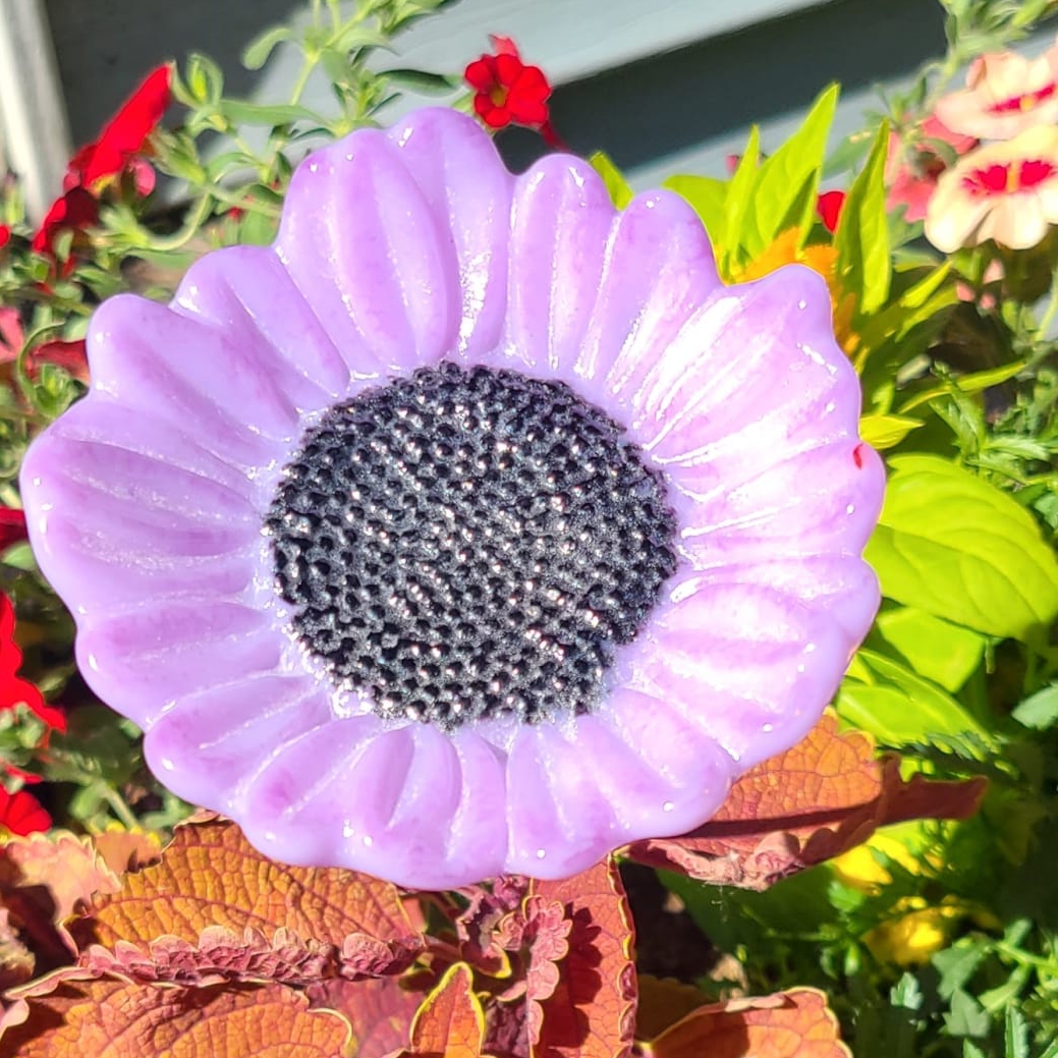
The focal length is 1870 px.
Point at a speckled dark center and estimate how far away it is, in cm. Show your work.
Pixel: (470, 544)
Edge pixels: (265, 530), (672, 558)
Apparent span = √((672 − 265)² + (558 − 530)²) = 408 px
Real span ≈ 6.8 cm
Depth = focal length × real span / apparent span = 1870 × 6.8 / 408 = 31.2 cm
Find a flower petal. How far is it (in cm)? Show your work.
Pixel: (370, 257)
Edge pixels: (331, 149), (411, 367)
Apparent span = √((411 − 331)² + (367 − 149)²) = 232 px
Real span ≈ 4.1 cm
Depth = focal length × real span / apparent span = 1870 × 4.1 / 232 = 33.0 cm
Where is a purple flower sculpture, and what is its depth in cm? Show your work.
Pixel: (461, 513)
Edge pixels: (34, 532), (877, 501)
Apparent span = √((877 − 34)² + (532 − 501)²) = 844 px
Real span ≈ 13.9 cm
Depth = focal length × real span / apparent span = 1870 × 13.9 / 844 = 30.8 cm
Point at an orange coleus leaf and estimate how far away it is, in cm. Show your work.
Pixel: (806, 810)
Edge pixels: (630, 856), (983, 778)
Apparent span = √((983 − 630)² + (856 − 778)²) = 362 px
Real span ≈ 6.5 cm
Depth = focal length × real span / apparent span = 1870 × 6.5 / 362 = 33.6 cm
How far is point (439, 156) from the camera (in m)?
0.325
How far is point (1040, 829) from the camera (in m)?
0.416
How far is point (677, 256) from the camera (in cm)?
31.9
